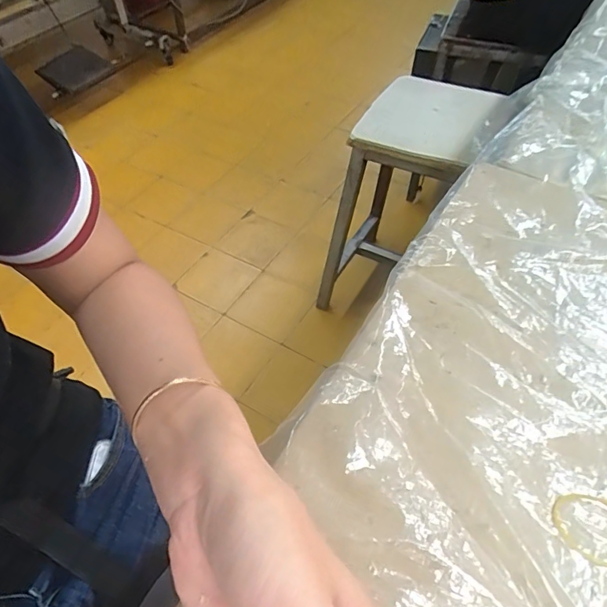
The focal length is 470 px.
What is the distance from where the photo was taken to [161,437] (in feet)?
0.67

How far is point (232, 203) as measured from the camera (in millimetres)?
1578

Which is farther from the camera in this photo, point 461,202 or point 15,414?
point 461,202

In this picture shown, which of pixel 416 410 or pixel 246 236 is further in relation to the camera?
pixel 246 236

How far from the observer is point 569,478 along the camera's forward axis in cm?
29.1

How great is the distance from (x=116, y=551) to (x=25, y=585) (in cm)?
6.2

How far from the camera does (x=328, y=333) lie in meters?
1.30

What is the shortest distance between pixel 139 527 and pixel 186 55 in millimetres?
2145

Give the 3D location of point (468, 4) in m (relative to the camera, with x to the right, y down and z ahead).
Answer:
(0.394, -0.711, 1.174)

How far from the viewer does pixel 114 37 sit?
81.58 inches

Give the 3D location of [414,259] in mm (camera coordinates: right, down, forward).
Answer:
(97, -38, 417)

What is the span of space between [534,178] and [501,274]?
0.466 feet

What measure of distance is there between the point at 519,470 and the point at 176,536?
22.4cm

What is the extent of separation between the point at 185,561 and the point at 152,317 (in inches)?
5.95

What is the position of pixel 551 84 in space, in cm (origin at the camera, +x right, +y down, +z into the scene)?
(28.4, -25.1, 56.2)

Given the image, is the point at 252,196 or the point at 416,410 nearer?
the point at 416,410

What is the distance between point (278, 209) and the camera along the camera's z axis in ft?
4.98

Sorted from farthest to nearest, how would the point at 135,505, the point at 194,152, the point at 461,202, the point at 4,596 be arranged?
the point at 194,152
the point at 461,202
the point at 135,505
the point at 4,596

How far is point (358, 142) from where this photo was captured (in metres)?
0.91

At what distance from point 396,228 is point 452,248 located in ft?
3.97

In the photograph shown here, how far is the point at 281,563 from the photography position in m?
0.14

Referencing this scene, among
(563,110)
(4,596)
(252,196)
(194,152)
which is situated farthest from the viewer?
(194,152)

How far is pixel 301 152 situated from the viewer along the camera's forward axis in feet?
5.76
